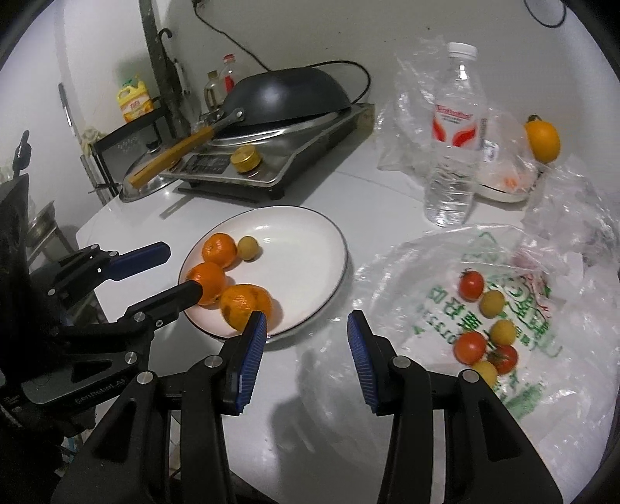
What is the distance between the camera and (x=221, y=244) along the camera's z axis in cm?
24.6

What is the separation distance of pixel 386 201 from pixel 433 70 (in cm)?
21.6

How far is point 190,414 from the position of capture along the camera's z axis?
1.94 inches

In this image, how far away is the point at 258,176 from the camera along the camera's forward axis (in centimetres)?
29.1

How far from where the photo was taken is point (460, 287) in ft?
0.630

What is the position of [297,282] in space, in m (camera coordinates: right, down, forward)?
(-0.009, 0.029, 0.236)

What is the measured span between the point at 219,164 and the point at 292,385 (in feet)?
1.057

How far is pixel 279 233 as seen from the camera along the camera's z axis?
285 millimetres

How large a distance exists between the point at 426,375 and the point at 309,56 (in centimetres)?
73.6

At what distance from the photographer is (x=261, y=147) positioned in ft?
1.104

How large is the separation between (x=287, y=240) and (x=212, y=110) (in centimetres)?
69.5

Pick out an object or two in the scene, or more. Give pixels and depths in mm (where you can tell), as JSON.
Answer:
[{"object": "printed plastic bag", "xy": [542, 387]}, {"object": "counter", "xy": [128, 217], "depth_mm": 450}]

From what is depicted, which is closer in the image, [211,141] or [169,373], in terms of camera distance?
[169,373]

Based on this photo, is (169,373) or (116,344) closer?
(116,344)

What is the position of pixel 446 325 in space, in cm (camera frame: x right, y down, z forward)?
(12.7, 6.5, 18.2)

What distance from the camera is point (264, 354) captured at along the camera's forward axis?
0.630 feet

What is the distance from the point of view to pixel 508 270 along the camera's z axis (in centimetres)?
18.5

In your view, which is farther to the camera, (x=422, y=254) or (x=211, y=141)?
(x=211, y=141)
